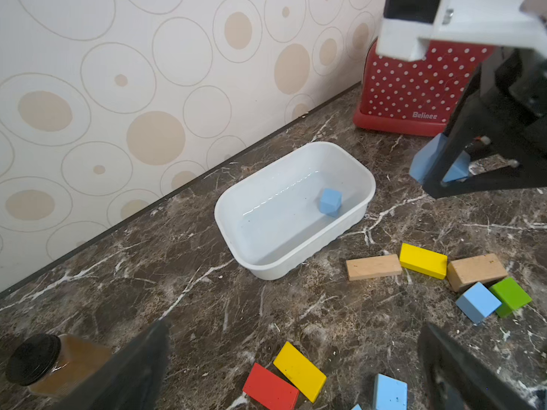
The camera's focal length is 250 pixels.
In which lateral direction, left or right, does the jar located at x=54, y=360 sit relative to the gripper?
left
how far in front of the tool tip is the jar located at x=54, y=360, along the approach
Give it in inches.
3.8
